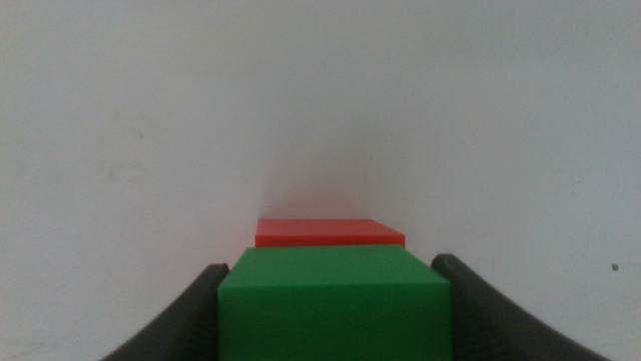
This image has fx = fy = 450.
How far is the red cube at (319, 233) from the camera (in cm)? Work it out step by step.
Physical size ≈ 5.9 cm
Edges: (255, 233), (400, 233)
Apparent size = 400 - 255 = 145 px
Distance = focal length * physical size / apparent size = 450 * 5.9 / 145 = 18.3 cm
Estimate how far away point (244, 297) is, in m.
0.10
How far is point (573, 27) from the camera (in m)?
0.21
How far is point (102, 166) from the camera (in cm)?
18.5
